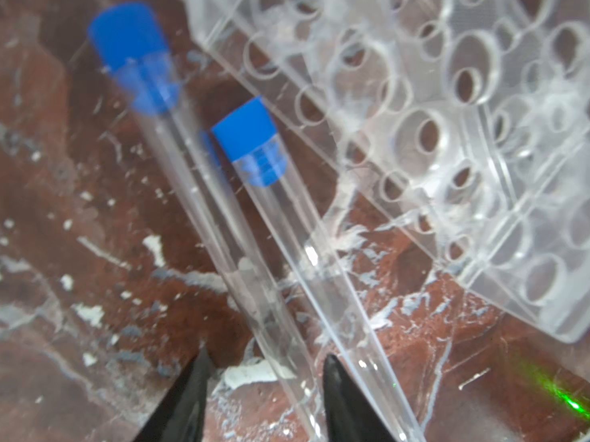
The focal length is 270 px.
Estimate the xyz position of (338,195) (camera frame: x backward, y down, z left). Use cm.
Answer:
(-9.7, -0.8, -1.4)

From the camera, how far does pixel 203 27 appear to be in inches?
2.84

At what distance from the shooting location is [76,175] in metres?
0.070

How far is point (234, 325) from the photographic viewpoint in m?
0.095

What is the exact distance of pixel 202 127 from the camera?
7.8cm

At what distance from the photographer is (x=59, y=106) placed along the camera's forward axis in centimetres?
6.5

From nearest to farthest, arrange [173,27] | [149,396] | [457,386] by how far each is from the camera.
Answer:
[173,27], [149,396], [457,386]

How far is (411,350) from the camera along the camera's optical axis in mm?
123

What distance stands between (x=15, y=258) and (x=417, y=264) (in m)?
0.137

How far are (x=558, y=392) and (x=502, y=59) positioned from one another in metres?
0.164

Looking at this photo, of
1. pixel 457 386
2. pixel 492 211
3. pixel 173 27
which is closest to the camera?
pixel 173 27

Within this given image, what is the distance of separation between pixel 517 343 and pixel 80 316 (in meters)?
0.186

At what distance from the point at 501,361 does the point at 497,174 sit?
0.286 ft

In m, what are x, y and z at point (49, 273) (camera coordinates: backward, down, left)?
(-0.073, 0.015, 0.074)

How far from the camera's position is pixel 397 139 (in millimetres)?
97

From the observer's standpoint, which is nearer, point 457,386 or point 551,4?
point 551,4

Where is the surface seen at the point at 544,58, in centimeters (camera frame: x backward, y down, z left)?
(-10.9, -5.6, -9.0)

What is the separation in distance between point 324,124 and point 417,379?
11.2 centimetres

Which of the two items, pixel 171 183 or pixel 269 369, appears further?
pixel 269 369

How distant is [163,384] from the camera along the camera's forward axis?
9.2cm

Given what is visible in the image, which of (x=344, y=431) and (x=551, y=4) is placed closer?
(x=344, y=431)

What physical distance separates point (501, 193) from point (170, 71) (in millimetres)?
127

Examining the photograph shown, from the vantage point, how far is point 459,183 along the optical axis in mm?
109
